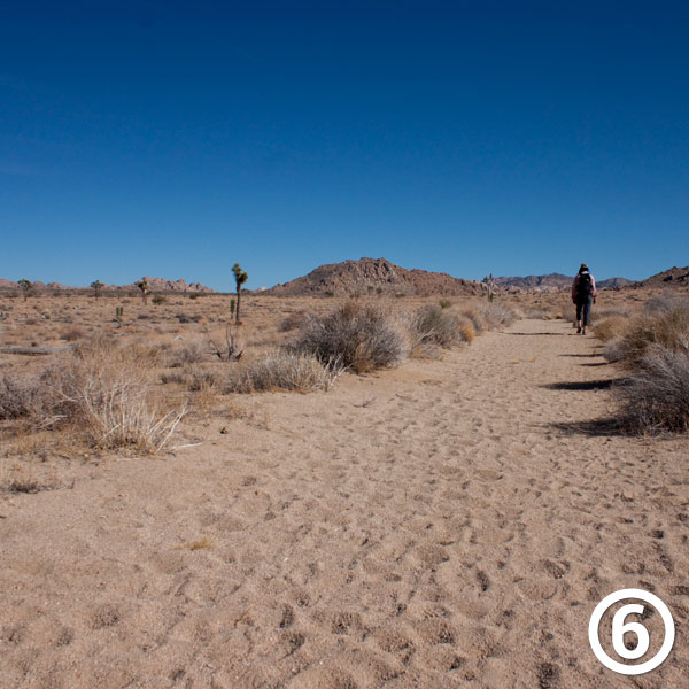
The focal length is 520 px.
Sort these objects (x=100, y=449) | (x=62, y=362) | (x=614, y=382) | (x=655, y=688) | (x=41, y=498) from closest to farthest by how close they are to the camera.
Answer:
(x=655, y=688)
(x=41, y=498)
(x=100, y=449)
(x=62, y=362)
(x=614, y=382)

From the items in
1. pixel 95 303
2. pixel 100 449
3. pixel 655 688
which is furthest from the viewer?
pixel 95 303

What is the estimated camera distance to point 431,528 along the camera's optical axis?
3.85 meters

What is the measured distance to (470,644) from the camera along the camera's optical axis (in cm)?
255

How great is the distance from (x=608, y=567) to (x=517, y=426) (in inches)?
147

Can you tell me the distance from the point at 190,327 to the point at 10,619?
895 inches

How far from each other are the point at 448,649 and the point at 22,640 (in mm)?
2071

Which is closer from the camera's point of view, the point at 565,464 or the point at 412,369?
the point at 565,464

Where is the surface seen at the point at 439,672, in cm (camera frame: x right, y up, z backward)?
(44, -151, -237)

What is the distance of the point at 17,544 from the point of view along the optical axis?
3.32 meters

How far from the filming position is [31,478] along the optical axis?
13.8 ft

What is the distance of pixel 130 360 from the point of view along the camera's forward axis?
6.12m

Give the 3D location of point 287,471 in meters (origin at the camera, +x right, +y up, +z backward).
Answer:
(-0.55, -1.24, -5.02)

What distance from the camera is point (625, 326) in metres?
14.3

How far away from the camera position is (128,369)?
5.94 metres

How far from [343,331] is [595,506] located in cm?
662

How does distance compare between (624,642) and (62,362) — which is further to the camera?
(62,362)

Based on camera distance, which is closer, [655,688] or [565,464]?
[655,688]

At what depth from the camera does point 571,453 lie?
223 inches

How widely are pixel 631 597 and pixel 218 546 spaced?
2551 mm

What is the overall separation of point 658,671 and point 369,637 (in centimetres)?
134

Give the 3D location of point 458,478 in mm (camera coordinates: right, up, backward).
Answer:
(1095, -1282, -4938)

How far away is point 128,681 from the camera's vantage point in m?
2.29
